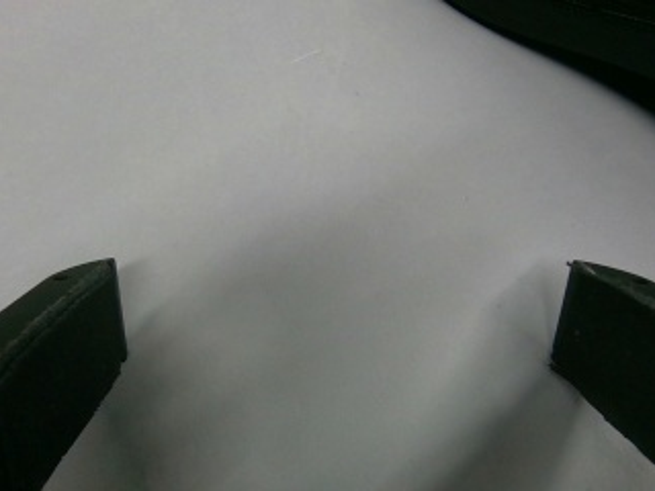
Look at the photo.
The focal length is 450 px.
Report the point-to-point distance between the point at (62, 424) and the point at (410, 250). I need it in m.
About 0.084 m.
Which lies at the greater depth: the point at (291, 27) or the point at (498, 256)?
The point at (291, 27).
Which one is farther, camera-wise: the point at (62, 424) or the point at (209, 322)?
The point at (209, 322).
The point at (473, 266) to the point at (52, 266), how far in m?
About 0.103 m.
